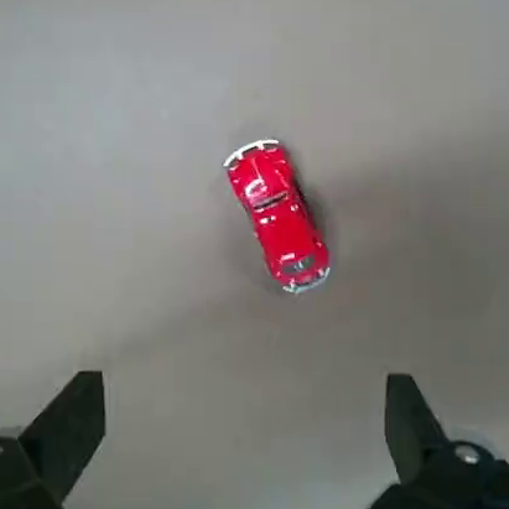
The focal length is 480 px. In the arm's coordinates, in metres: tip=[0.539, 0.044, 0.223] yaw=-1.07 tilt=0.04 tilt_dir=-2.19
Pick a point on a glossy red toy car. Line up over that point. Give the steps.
Glossy red toy car: at (261, 175)
Going straight down, the gripper lands at: (262, 250)
Gap right in the picture ≈ 0.000 m
Gap up in the picture ≈ 0.056 m
Picture right, in the arm's axes = (cos(yaw), sin(yaw)) = (cos(-1.07), sin(-1.07)) = (0.480, -0.877)
Picture up, in the arm's axes = (-sin(yaw), cos(yaw)) = (0.877, 0.480)
Move = gap right × picture right + gap up × picture up = 0.000 × (0.480, -0.877) + 0.056 × (0.877, 0.480) = (0.049, 0.027) m
Target = tip + move = (0.539, 0.044) + (0.049, 0.027) = (0.588, 0.071) m
Length of the move = √(0.049² + 0.027²) = 0.056 m
Lined up already (within 0.02 m)? 0.056 ≥ 0.02, so no
